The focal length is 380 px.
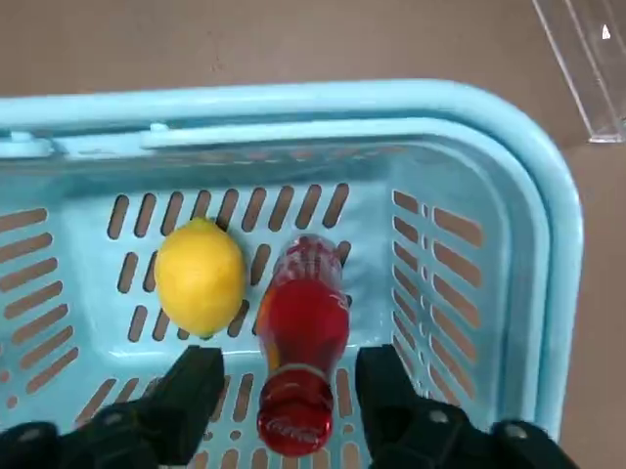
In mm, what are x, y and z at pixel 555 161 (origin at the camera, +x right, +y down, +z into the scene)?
(77, -25, 120)

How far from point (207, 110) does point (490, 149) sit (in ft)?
0.297

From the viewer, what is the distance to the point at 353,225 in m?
0.305

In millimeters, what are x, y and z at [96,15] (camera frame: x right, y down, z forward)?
(-156, -159, 267)

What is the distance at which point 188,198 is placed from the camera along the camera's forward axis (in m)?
0.299

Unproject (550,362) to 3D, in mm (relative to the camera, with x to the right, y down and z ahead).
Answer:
(87, 46, 139)

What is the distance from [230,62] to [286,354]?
0.710 feet

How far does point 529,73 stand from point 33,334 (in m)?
0.408

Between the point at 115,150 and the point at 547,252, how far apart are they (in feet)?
0.501

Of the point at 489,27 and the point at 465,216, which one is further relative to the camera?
the point at 489,27

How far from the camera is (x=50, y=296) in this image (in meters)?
0.285

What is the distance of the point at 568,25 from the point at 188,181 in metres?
0.303

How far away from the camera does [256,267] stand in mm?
314

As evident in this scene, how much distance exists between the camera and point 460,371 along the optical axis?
0.632ft

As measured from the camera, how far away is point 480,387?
0.171 meters

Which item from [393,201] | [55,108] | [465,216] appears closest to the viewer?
[55,108]

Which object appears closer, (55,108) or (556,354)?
(55,108)

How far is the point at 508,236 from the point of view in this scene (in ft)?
0.466

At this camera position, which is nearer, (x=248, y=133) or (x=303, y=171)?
(x=248, y=133)

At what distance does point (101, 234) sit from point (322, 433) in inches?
10.11

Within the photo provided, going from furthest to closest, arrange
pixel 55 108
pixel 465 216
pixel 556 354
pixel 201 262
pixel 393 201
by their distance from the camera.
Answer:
pixel 393 201
pixel 201 262
pixel 465 216
pixel 556 354
pixel 55 108

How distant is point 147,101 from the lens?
0.115 m

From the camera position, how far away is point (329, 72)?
0.278 metres
